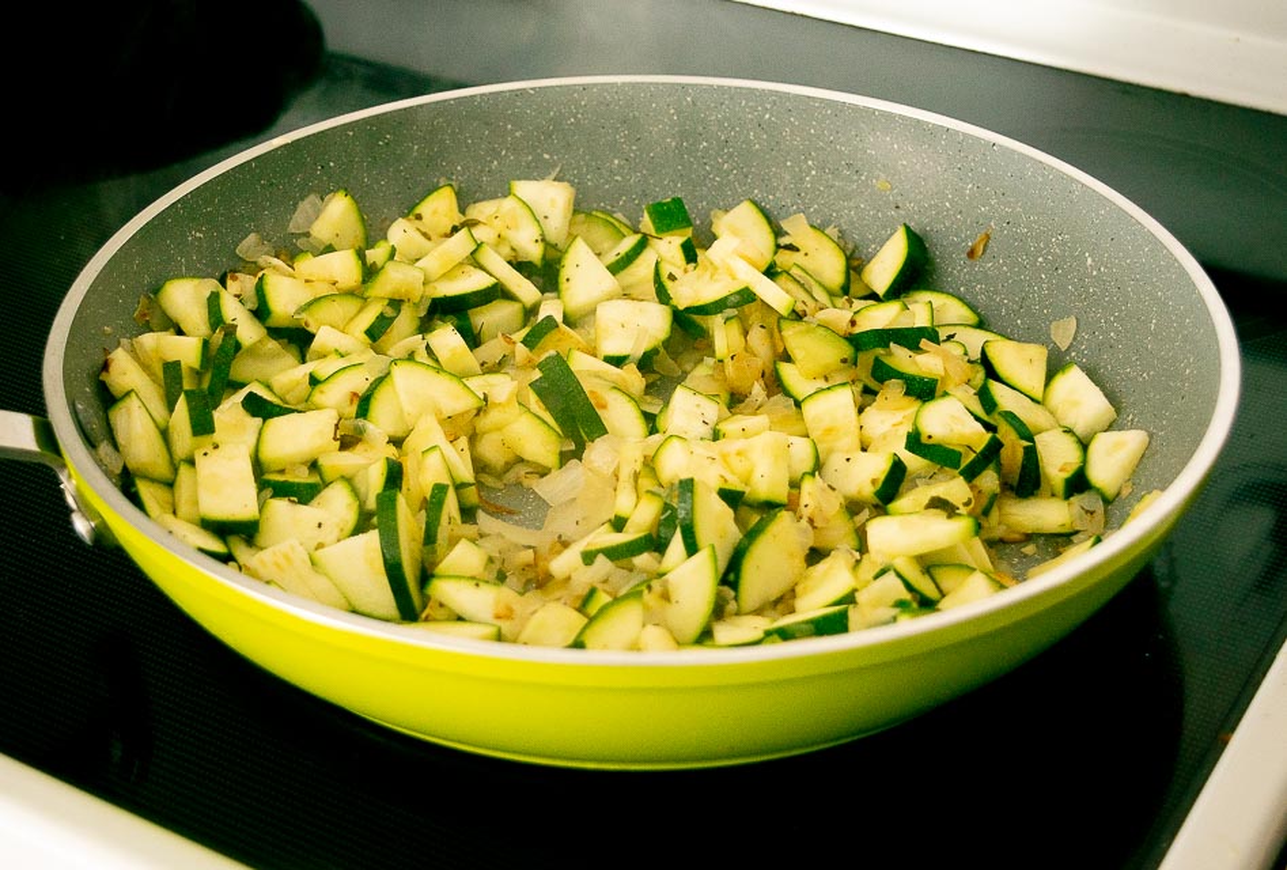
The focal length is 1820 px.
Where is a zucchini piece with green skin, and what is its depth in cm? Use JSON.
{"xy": [400, 552], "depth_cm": 43.3}
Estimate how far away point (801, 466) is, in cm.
47.7
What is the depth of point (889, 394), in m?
0.500
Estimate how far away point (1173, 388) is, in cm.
46.9
